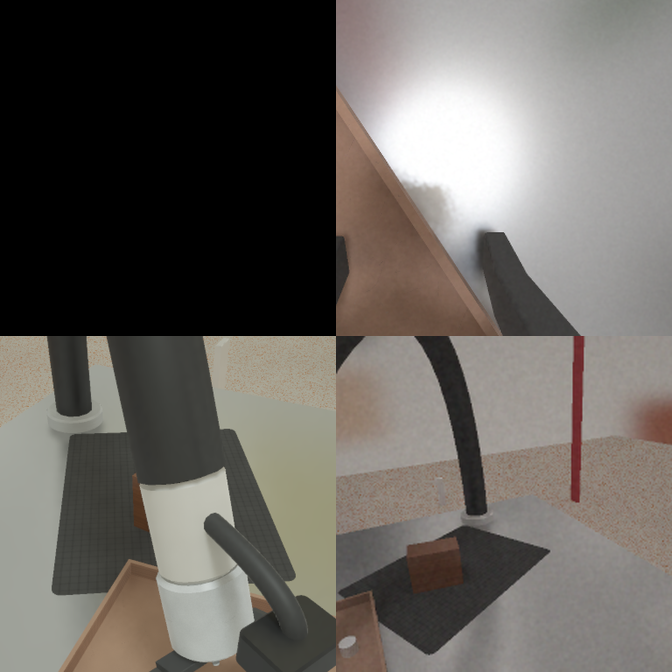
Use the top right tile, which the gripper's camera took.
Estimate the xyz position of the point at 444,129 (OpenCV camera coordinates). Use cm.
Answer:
(-3.0, -1.9, 14.6)

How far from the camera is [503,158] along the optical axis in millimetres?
153

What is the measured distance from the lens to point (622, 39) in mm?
172

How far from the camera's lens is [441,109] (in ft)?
0.48

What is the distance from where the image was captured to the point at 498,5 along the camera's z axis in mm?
156

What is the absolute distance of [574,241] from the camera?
0.16 meters

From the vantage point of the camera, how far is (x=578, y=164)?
163 millimetres

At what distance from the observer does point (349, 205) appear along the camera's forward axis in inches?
5.08

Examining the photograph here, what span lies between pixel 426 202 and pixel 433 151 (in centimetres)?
2.6

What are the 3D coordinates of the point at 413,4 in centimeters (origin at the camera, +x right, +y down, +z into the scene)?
(-4.6, -8.2, 14.5)

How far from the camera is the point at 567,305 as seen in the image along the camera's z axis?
0.16 metres

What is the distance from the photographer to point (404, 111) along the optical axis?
14.1 cm

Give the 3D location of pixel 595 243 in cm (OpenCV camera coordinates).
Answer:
(4.4, 3.8, 16.3)
